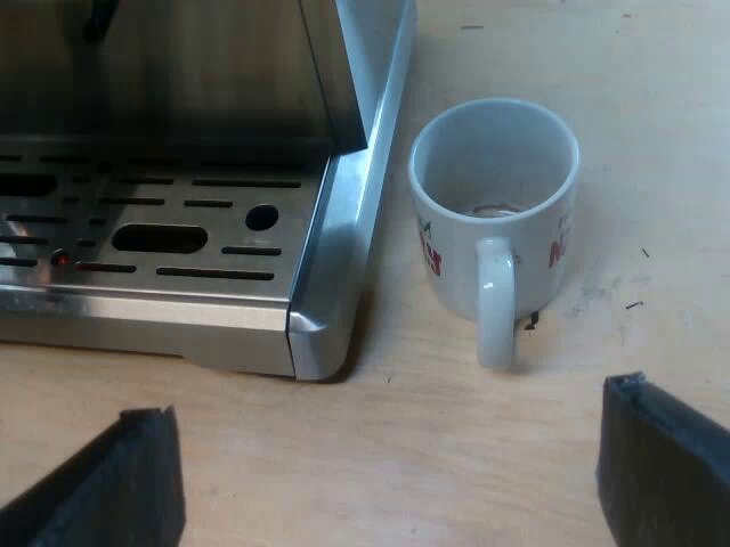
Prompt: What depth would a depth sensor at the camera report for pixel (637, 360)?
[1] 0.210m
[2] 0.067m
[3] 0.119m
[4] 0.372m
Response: 4

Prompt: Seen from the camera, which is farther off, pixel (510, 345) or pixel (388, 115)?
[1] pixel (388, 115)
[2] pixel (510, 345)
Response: 1

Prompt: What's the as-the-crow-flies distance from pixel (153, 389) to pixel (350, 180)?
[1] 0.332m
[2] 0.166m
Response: 2

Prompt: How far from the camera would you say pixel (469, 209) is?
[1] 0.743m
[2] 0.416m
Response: 2

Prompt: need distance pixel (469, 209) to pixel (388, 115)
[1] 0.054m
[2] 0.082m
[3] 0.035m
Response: 2

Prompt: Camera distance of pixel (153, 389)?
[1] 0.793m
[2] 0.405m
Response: 2

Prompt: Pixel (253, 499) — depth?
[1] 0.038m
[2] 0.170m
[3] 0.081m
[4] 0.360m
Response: 4

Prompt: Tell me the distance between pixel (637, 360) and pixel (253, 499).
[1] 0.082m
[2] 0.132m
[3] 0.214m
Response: 3

